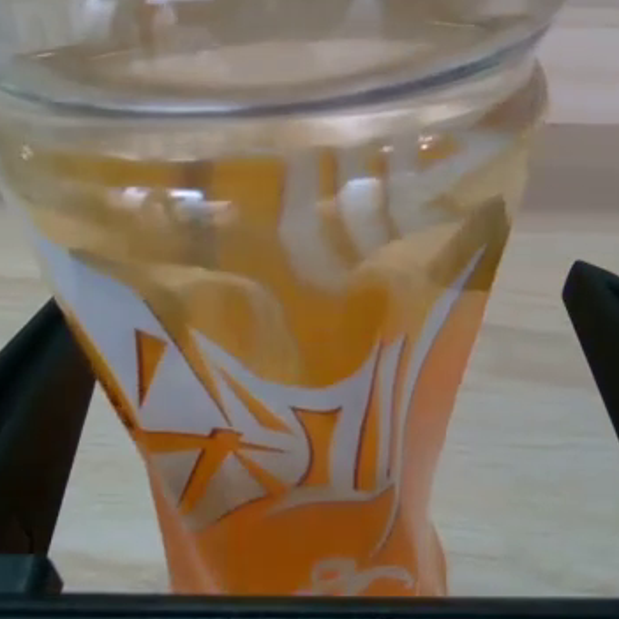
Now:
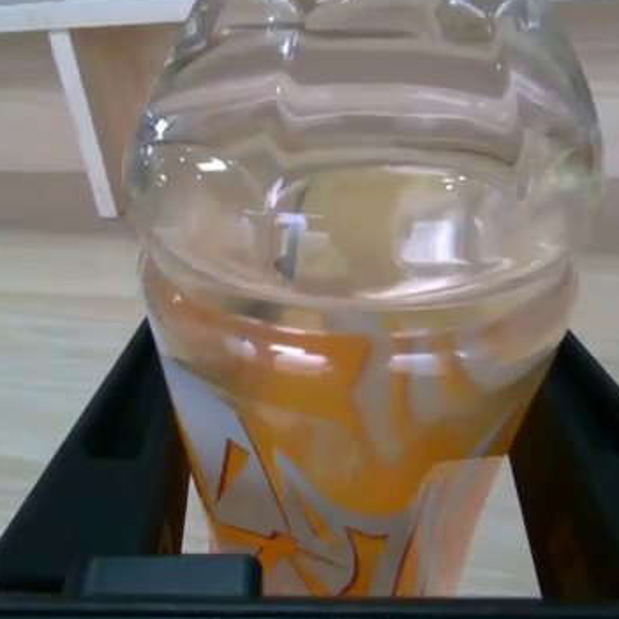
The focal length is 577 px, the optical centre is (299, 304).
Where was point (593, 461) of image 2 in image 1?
on the gripper
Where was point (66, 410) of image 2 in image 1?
out of view
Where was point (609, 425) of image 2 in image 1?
on the gripper
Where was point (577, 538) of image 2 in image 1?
on the gripper
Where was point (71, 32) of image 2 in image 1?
out of view
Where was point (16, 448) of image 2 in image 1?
out of view
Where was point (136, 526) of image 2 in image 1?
on the gripper
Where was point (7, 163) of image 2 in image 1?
out of view
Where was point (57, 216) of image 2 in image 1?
out of view
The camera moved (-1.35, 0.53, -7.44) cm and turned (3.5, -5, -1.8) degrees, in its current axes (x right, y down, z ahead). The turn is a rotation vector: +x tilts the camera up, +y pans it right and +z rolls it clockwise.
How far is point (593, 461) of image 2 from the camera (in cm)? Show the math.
Match in image 1: it moves with the camera, so can't triangulate
Estimated depth ~ 7.9 cm
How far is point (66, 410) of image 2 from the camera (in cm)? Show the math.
Match in image 1: out of view, so can't triangulate
Estimated depth ~ 33.0 cm
